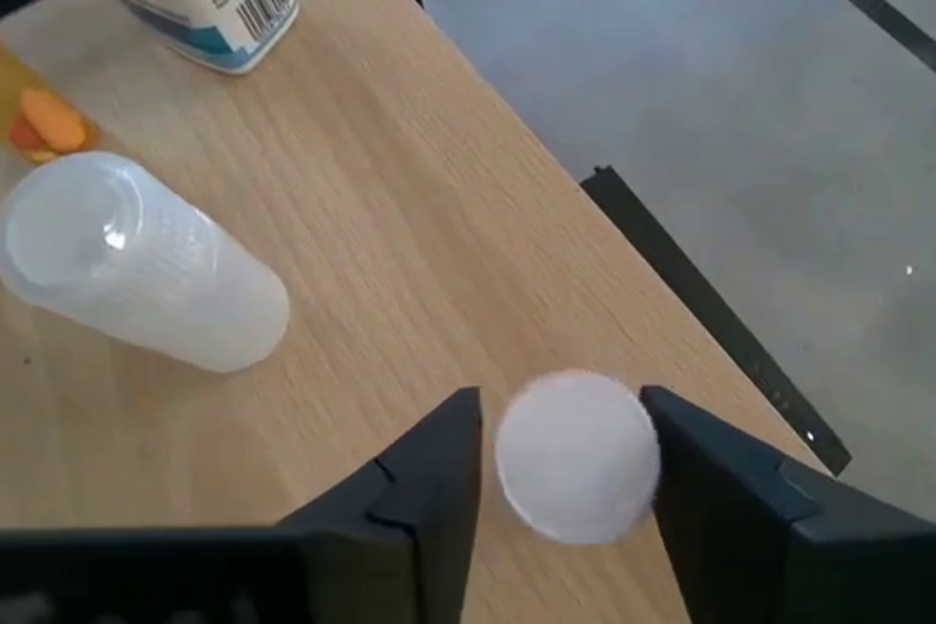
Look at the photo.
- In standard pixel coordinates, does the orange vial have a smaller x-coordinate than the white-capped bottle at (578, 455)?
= yes
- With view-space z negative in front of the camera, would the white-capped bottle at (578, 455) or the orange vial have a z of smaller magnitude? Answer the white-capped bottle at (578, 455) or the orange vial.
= the white-capped bottle
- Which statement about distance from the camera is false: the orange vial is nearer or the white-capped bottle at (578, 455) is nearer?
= the orange vial is nearer
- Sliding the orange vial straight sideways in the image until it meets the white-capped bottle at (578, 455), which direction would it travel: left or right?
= right
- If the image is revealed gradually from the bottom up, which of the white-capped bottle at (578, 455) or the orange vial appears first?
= the white-capped bottle
